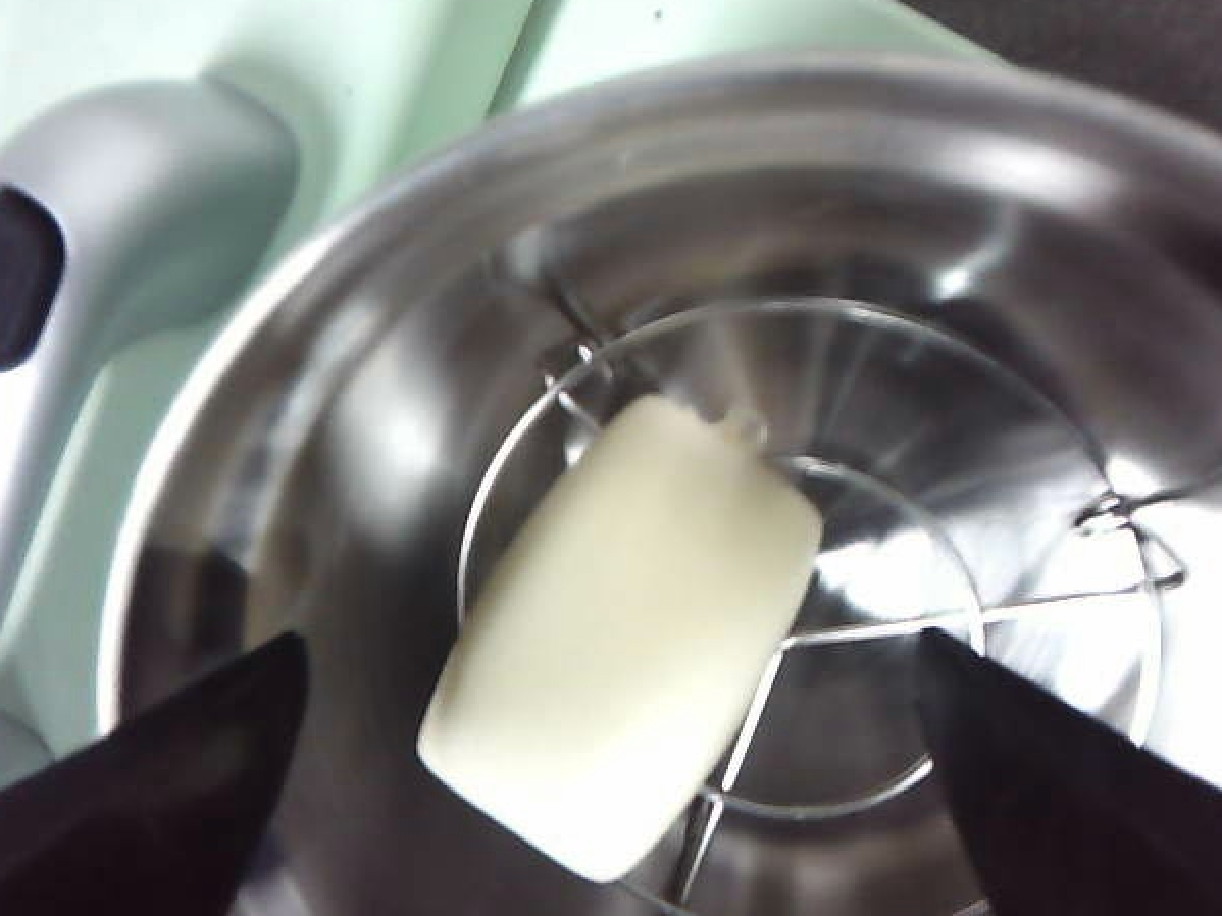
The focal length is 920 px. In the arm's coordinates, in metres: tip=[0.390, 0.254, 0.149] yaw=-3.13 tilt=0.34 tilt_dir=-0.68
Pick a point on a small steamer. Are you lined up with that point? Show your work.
Small steamer: pixel (798, 125)
Spot straight below the gripper: (617, 660)
Error right in the image ~ 0.021 m
Error up in the image ~ 0.067 m
Image right, in the arm's axes = (cos(yaw), sin(yaw)) = (cos(-3.13), sin(-3.13)) = (-1.000, -0.012)
Image up, in the arm's axes = (-sin(yaw), cos(yaw)) = (0.012, -1.000)
Move = error right * image right + error up * image up = 0.021 * (-1.000, -0.012) + 0.067 * (0.012, -1.000) = (-0.020, -0.067) m
Target = tip + move = (0.390, 0.254) + (-0.020, -0.067) = (0.370, 0.187) m
Distance to move = sqrt((-0.020)**2 + (-0.067)**2) = 0.070 m
Lined up (within 0.02 m)? 0.070 >= 0.02, so no
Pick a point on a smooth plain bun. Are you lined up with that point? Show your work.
Smooth plain bun: pixel (623, 627)
Spot straight below the gripper: (617, 660)
Error right in the image ~ 0.003 m
Error up in the image ~ 0.008 m
Image right, in the arm's axes = (cos(yaw), sin(yaw)) = (cos(-3.13), sin(-3.13)) = (-1.000, -0.012)
Image up, in the arm's axes = (-sin(yaw), cos(yaw)) = (0.012, -1.000)
Move = error right * image right + error up * image up = 0.003 * (-1.000, -0.012) + 0.008 * (0.012, -1.000) = (-0.003, -0.008) m
Target = tip + move = (0.390, 0.254) + (-0.003, -0.008) = (0.387, 0.246) m
Distance to move = sqrt((-0.003)**2 + (-0.008)**2) = 0.009 m
Lined up (within 0.02 m)? 0.009 < 0.02, so yes
